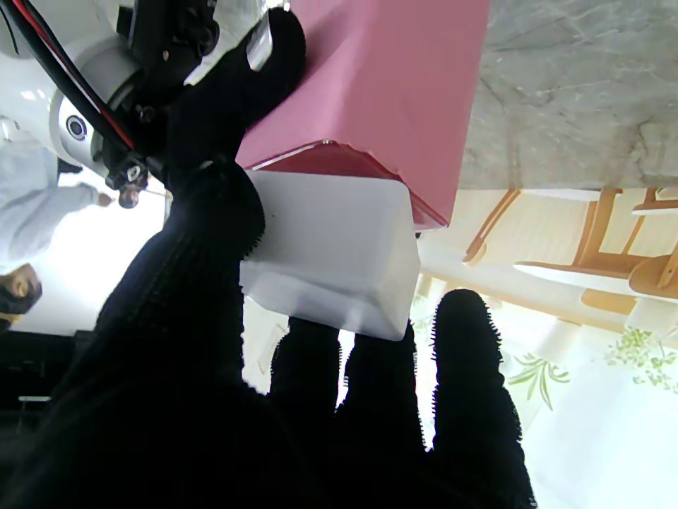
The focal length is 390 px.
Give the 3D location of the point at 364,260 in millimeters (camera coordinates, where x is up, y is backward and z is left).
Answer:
(-1, -98, -6)

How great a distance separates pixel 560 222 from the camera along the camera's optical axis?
0.58 m

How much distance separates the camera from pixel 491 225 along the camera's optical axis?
666 millimetres

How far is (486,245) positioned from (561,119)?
1.000 feet

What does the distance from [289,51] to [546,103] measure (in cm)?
30.6

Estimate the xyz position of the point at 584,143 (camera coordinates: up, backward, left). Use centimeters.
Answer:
(11.0, -41.6, -24.3)

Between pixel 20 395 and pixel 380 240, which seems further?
pixel 20 395

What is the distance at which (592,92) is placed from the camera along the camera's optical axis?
1.058ft

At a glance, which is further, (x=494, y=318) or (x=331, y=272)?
(x=494, y=318)

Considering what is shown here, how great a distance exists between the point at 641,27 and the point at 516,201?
0.42 metres

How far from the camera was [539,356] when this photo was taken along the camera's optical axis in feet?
1.66

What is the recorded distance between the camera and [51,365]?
3114mm

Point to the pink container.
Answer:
(375, 78)

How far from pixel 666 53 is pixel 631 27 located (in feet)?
0.11

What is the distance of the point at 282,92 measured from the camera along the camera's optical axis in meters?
0.14

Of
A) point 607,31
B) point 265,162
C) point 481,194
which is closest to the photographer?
point 265,162

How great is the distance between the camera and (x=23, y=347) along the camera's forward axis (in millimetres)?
3062

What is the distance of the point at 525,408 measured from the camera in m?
0.48
